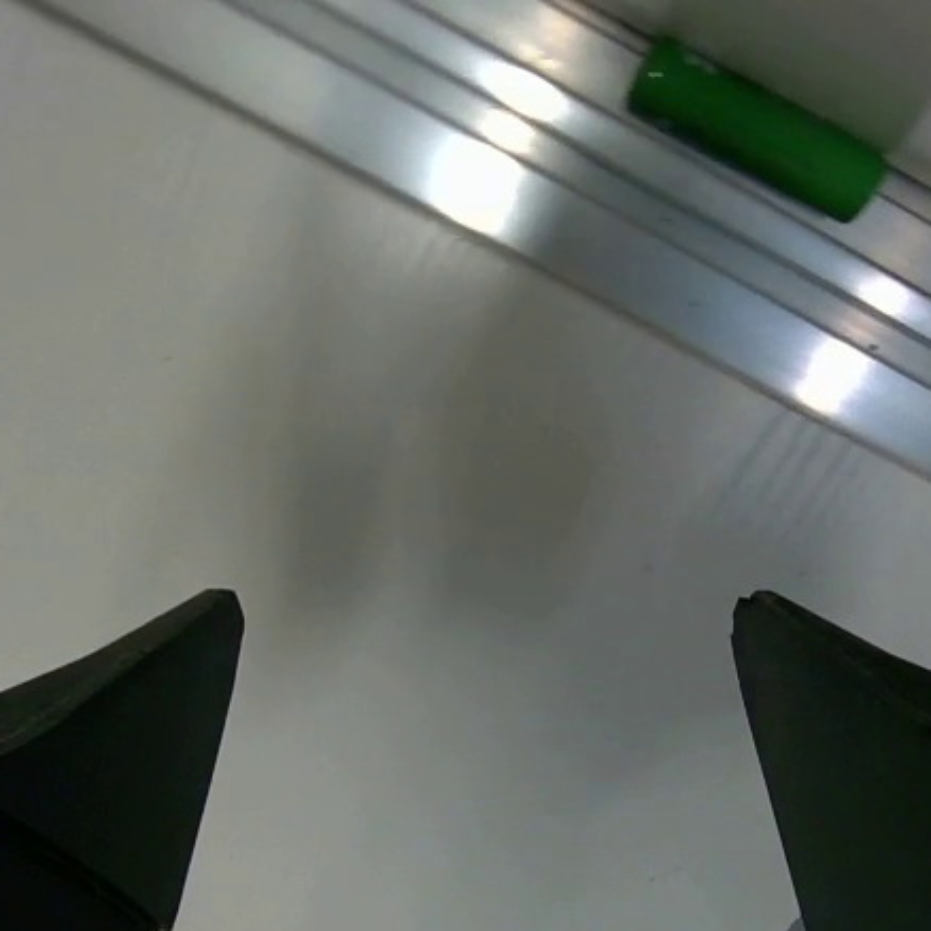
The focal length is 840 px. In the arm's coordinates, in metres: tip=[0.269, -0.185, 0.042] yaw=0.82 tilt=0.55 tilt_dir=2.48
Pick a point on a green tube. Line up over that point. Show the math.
Green tube: at (757, 126)
Spot straight below the gripper: (500, 499)
Gap right in the image: about 0.062 m
Gap up in the image: about 0.088 m
Image right, in the arm's axes = (cos(yaw), sin(yaw)) = (cos(0.82), sin(0.82)) = (0.682, 0.731)
Image up, in the arm's axes = (-sin(yaw), cos(yaw)) = (-0.731, 0.682)
Move = gap right * image right + gap up * image up = 0.062 * (0.682, 0.731) + 0.088 * (-0.731, 0.682) = (-0.022, 0.105) m
Target = tip + move = (0.269, -0.185) + (-0.022, 0.105) = (0.247, -0.080) m
Distance to move = sqrt((-0.022)^2 + 0.105^2) = 0.107 m
Lined up to begin with (within 0.02 m)? 0.107 >= 0.02, so no
